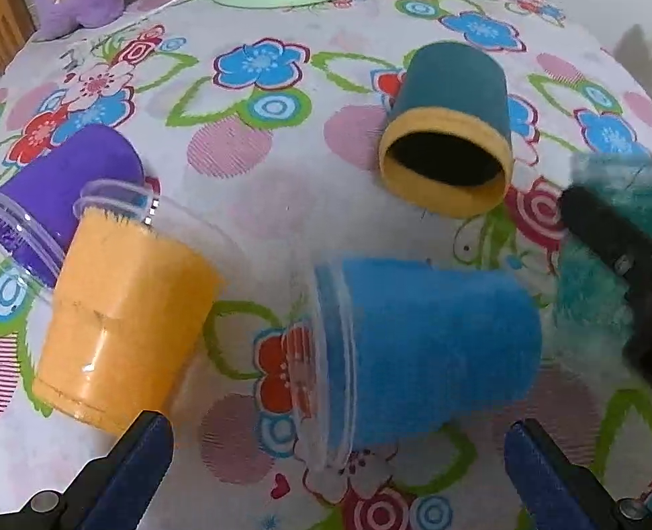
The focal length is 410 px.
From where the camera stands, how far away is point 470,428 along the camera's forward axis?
0.513 ft

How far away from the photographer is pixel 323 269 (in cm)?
12.5

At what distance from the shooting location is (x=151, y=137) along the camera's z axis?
10.01 inches

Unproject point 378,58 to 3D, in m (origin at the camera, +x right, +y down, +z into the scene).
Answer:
(0.041, -0.166, 0.300)

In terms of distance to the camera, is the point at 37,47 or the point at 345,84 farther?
the point at 37,47

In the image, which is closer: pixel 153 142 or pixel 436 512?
pixel 436 512

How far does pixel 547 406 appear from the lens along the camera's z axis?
15.9 cm

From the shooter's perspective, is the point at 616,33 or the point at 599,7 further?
the point at 616,33

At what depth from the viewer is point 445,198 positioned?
21.2 cm

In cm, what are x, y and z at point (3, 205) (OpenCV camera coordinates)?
(-13.9, -2.9, 13.7)

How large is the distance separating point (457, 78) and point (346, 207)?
9.5 cm

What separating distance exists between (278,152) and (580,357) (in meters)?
0.202

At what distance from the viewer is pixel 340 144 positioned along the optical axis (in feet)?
0.798

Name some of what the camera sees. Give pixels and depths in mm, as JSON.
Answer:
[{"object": "floral cloth", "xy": [264, 165], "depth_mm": 234}, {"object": "blue cup", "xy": [426, 355], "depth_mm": 113}, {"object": "purple cup", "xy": [70, 200], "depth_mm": 158}, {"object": "orange cup", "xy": [124, 320], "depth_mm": 126}]

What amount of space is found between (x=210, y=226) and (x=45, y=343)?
10.8 cm

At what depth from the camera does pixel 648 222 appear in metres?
0.119

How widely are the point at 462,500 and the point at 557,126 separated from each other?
262 mm

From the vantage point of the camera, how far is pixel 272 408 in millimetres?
163
